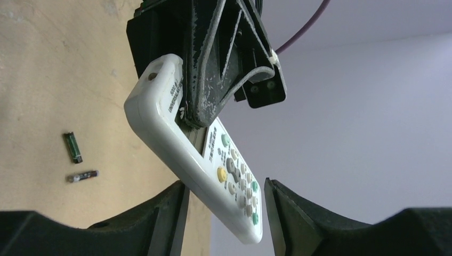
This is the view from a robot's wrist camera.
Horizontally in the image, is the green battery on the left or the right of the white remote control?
left
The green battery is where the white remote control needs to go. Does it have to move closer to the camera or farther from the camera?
farther
